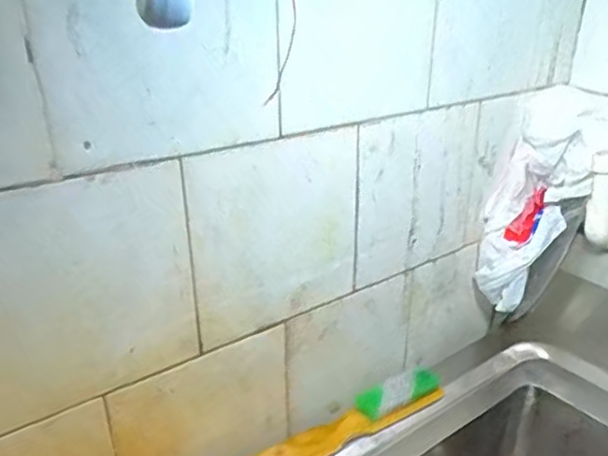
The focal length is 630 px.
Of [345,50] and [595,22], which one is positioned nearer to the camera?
[345,50]

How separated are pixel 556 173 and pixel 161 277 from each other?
412 mm

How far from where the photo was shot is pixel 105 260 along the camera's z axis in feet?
1.319

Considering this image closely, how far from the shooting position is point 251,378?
51.1cm

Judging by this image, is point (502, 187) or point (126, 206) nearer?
point (126, 206)

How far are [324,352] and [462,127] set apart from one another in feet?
0.793

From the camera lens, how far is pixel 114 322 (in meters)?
0.421

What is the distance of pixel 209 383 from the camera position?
0.487 m

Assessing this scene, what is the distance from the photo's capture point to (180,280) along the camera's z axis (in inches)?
17.37

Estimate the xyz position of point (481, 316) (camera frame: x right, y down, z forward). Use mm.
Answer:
(205, 103, 702)

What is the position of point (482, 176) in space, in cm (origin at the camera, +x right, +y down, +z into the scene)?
(17.8, -5.0, 61.8)

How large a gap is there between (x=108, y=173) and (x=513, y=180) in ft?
1.330

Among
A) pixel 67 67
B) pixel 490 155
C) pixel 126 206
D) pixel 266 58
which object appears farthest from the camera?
pixel 490 155

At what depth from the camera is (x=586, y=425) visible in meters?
0.603

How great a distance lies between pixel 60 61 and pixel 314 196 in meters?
0.198

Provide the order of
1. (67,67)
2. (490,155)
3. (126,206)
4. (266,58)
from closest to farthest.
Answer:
(67,67) → (126,206) → (266,58) → (490,155)

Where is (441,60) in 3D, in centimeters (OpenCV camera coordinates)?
(11.7, -13.8, 53.4)

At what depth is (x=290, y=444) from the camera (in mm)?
532

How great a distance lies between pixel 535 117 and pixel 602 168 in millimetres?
82

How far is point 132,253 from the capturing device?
16.23 inches

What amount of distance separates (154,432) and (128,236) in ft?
0.523

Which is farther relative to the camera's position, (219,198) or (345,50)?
(345,50)

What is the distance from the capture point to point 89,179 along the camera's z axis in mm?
381
